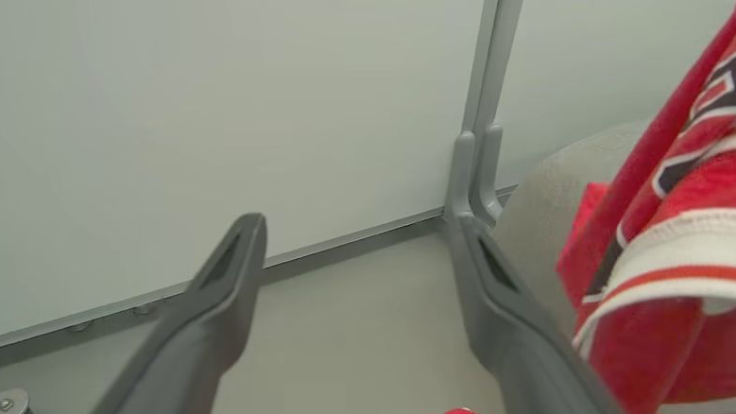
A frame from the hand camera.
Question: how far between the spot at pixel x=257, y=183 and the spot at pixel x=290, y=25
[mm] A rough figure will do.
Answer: 230

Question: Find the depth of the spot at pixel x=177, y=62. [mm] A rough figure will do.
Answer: 560

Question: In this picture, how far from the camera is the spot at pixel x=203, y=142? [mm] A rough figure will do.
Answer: 624

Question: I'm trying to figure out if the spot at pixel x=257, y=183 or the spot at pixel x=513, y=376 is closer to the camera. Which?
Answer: spot at pixel x=513, y=376

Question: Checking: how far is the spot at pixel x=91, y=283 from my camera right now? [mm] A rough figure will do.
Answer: 638

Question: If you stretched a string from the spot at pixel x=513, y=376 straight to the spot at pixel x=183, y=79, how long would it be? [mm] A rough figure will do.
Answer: 588

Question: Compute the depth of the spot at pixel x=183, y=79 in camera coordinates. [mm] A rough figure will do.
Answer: 573

